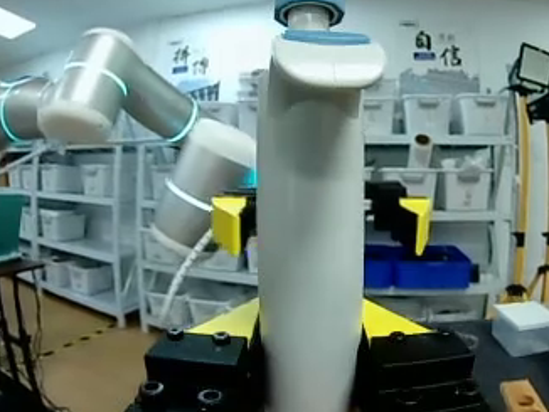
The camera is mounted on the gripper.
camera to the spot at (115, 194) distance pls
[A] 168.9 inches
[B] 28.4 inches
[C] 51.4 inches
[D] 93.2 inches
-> [D]
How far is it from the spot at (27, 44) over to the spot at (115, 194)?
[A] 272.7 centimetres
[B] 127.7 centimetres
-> [A]
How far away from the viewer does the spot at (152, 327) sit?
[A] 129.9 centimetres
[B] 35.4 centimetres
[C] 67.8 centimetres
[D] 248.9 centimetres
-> [D]
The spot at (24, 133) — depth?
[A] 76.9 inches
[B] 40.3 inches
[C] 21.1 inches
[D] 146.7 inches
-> [C]
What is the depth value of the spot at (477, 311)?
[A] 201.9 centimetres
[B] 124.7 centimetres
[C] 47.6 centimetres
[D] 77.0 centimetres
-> [A]
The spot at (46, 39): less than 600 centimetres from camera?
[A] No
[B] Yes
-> [B]
